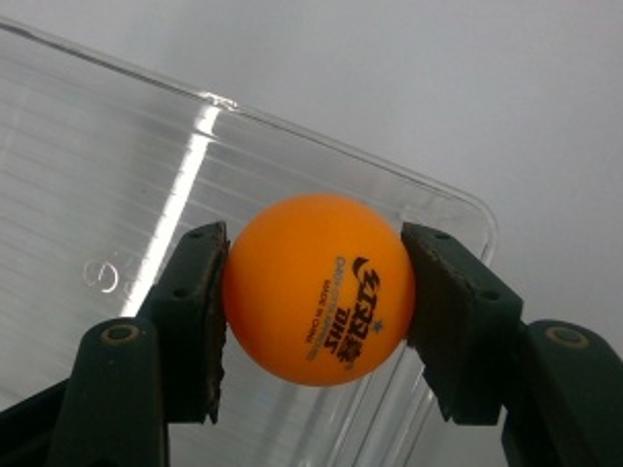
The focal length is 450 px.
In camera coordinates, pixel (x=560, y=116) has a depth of 18.6 cm.
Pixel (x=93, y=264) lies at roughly 20.1 cm from the camera.
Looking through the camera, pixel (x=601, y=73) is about 18.5 cm away.
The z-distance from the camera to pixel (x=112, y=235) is 20.0 cm.
